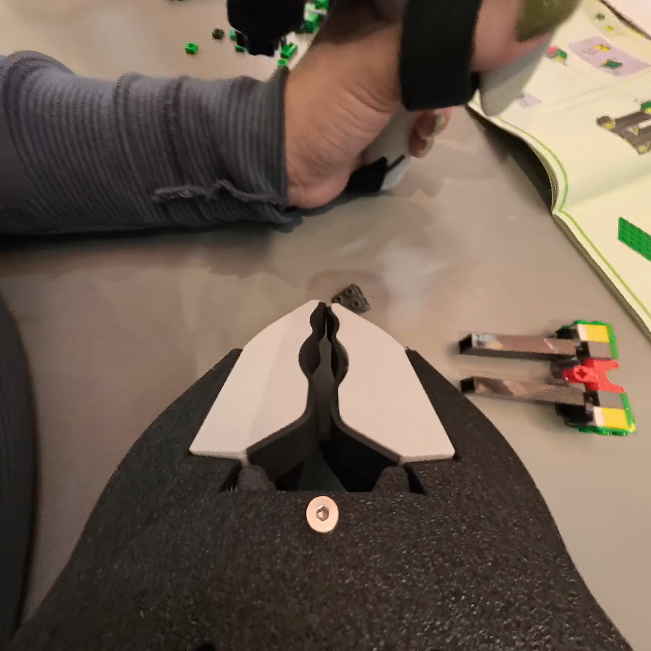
Point (269, 269) vs point (218, 554), which is nearer the lens? Reply in plain English.
=> Should be point (218, 554).
Out of point (358, 69) and point (237, 185), which one is the farther away? Reply in plain English.
=> Point (237, 185), by depth.
how far away is point (493, 193) from the camera in this shot
Reply in plain English.
=> 18.5 cm, roughly.
Is point (100, 484) more distant from the camera than 24 cm?
=> no
If I'm looking through this camera, how far away is point (456, 227)? Reply in plain English.
=> 17.7 cm, roughly.
